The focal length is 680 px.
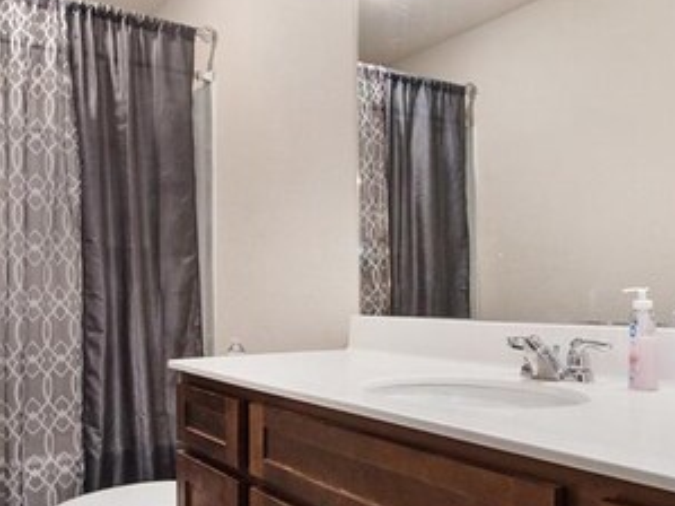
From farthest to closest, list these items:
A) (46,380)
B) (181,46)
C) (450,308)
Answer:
(181,46)
(46,380)
(450,308)

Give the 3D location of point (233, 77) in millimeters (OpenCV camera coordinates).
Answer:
(-406, -672, 2689)

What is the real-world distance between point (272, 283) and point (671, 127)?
56.3 inches

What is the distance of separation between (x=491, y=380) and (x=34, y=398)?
1661mm

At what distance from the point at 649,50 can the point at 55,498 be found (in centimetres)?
223

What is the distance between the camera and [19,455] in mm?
2257

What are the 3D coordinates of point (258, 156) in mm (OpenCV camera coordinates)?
(-293, -347, 2528)

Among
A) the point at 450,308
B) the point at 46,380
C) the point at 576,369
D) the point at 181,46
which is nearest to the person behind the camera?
the point at 576,369

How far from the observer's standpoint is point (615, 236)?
141cm

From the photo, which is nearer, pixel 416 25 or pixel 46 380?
pixel 416 25

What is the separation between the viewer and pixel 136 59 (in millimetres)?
2623

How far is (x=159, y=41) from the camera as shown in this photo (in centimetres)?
268

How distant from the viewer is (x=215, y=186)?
2.81m

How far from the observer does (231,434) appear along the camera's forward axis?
1410 millimetres

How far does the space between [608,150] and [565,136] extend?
0.12 meters

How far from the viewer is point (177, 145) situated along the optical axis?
2.67 metres

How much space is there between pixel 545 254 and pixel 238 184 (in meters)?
1.43

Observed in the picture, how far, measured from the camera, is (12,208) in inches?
91.3

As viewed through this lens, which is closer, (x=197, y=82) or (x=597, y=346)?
(x=597, y=346)

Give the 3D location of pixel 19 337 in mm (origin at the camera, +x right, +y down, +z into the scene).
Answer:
(-1090, 291, 2290)

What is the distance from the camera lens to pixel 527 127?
5.26ft

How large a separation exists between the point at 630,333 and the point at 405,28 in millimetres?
1063

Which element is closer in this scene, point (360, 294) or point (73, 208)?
point (360, 294)
